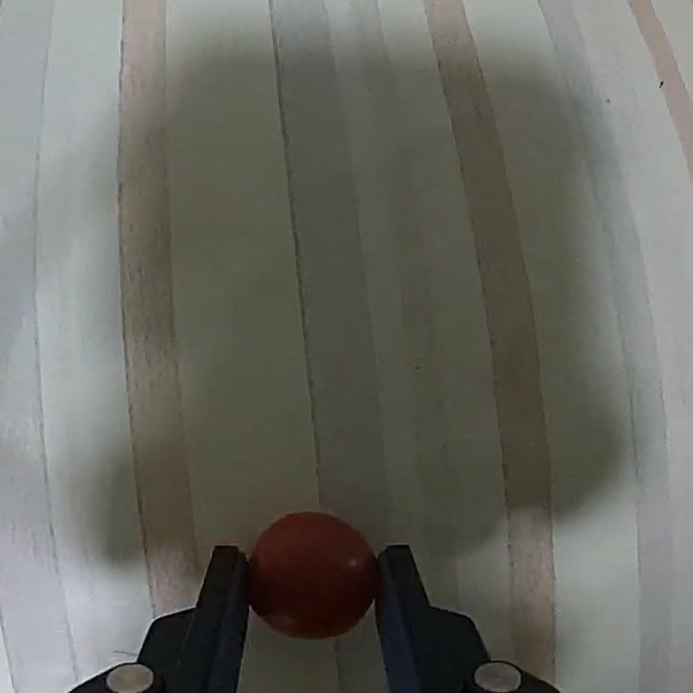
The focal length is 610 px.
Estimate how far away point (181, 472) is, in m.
0.12
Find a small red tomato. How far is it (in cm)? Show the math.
Pixel: (310, 569)
Opposite edges: (310, 639), (317, 513)
Apparent span = √((317 - 310)² + (639 - 513)²) = 126 px
Real span ≈ 2.5 cm
Depth = focal length × real span / apparent span = 610 × 2.5 / 126 = 12.1 cm
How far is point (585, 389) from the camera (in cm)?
13.5
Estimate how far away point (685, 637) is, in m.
0.14
